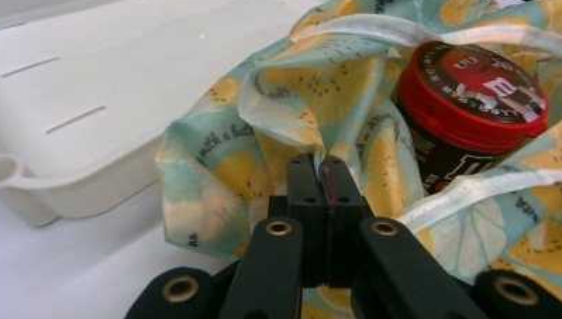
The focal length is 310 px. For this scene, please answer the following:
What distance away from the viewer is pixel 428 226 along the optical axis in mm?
99

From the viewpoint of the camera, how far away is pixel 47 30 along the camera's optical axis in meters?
0.235

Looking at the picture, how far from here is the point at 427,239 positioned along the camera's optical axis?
0.099 meters

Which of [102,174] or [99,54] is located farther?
[99,54]

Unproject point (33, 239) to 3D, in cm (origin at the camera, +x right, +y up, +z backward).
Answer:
(-11.7, -3.8, -14.4)

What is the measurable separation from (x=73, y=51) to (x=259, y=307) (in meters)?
0.251

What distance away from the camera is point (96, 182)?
13.4 centimetres

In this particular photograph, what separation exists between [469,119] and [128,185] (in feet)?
0.523

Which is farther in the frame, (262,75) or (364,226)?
(262,75)

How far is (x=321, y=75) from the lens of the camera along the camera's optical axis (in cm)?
11.9

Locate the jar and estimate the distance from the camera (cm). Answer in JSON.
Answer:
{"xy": [471, 92], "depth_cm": 13.2}

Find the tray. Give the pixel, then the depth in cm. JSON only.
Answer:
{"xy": [90, 105], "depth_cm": 19.6}

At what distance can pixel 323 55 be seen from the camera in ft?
0.369

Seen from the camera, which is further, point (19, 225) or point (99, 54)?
point (99, 54)

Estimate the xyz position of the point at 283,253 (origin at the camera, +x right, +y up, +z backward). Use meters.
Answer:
(0.001, -0.019, -0.063)

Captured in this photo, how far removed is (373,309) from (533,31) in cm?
16.2

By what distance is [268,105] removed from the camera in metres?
0.108

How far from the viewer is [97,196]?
0.142m

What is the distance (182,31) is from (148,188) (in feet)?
0.501

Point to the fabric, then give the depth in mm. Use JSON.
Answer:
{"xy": [217, 177], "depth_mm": 117}
